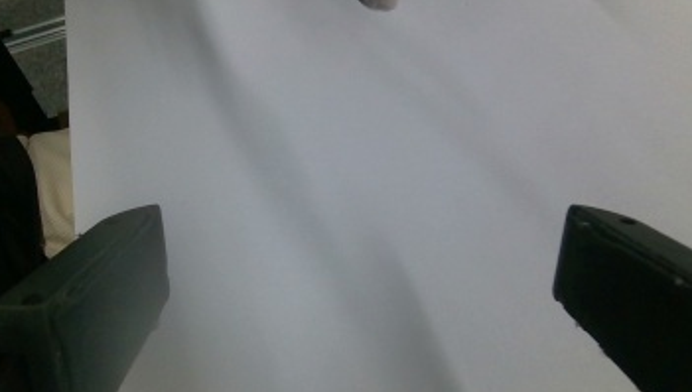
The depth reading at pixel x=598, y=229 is 82 millimeters.
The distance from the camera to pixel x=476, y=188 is 190 millimeters.
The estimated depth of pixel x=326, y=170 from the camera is 195 millimeters.
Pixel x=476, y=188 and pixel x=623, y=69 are 103 millimeters apart.
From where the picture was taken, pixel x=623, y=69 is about 218 millimeters away.
